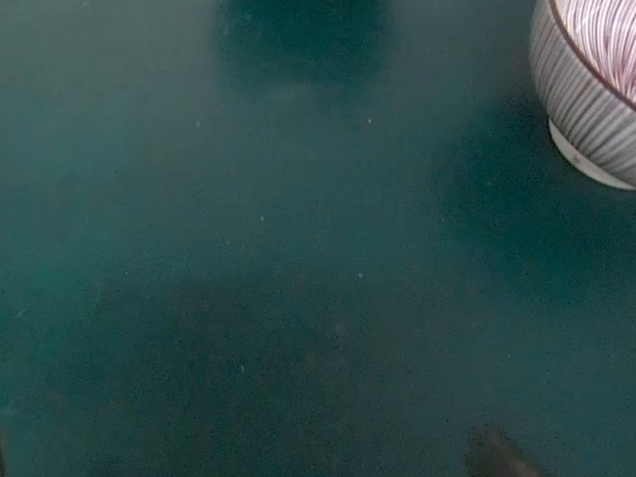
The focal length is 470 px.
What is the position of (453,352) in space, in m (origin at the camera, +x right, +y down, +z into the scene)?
(0.045, 0.036, 0.183)

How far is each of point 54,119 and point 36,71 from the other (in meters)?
0.029

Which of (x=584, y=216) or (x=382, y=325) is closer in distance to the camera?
(x=382, y=325)

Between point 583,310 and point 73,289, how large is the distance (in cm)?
18.9

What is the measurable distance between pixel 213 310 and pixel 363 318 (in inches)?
2.13

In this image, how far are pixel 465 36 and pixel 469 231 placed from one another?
108 millimetres

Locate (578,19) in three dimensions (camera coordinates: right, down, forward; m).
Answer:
(0.107, -0.088, 0.220)

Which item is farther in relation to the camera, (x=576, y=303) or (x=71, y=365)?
(x=576, y=303)

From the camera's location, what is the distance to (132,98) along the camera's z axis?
0.197 metres

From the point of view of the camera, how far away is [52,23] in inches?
8.07

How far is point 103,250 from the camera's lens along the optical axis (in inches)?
6.55

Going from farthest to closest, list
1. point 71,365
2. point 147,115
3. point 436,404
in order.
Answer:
1. point 147,115
2. point 436,404
3. point 71,365

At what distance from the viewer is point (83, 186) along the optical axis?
17.5 cm

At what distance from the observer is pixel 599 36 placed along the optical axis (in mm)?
227

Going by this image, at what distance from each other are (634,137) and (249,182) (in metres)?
0.127

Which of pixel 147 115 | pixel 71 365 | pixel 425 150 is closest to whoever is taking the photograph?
pixel 71 365

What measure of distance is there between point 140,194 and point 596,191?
192 millimetres

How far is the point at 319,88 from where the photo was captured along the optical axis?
222mm

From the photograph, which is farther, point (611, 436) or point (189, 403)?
point (611, 436)

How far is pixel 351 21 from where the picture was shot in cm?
24.4

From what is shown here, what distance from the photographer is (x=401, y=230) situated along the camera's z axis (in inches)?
7.84

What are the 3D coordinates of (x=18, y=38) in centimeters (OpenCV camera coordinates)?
(-14.4, -9.0, 19.6)

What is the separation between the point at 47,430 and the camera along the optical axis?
0.139 meters
